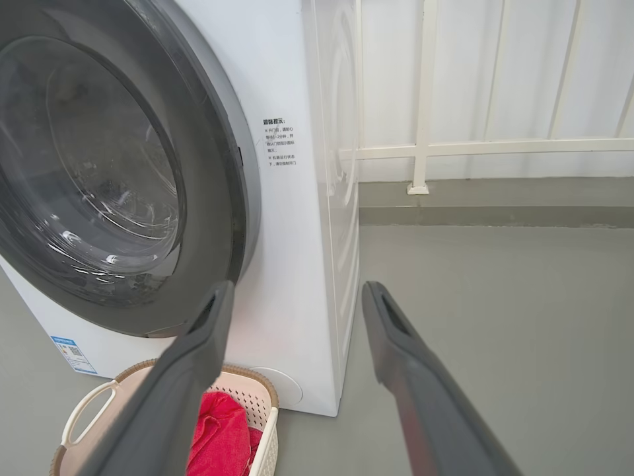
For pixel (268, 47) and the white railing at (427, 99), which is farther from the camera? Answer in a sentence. I'd go with the white railing at (427, 99).
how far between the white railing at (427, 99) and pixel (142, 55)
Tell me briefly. Around 1045 millimetres, point to point.
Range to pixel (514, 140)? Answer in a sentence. The depth is 1213 millimetres.
